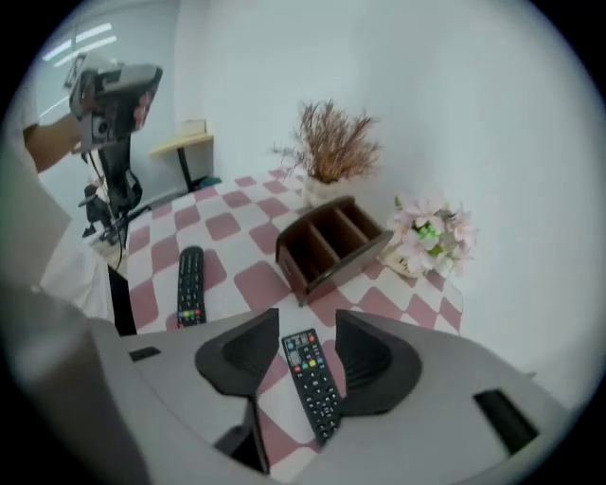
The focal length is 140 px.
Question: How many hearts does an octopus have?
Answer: An octopus has three hearts.

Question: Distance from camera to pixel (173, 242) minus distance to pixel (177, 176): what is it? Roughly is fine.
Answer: roughly -0.89 m

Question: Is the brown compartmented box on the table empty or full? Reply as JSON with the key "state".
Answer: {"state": "empty"}

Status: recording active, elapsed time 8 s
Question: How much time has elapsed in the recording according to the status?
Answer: The elapsed time is 8 s.

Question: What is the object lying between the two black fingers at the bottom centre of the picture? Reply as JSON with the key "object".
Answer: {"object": "remote control"}

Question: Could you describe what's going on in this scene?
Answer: A gripper with two black fingers is held over a table with a pink and white checkered covering. On the table are two dark remote controls, a brown wooden organizer, a pot of dry reddish twigs and some pale pink flowers. Another device is held up by someone at the left, in a room with white walls.

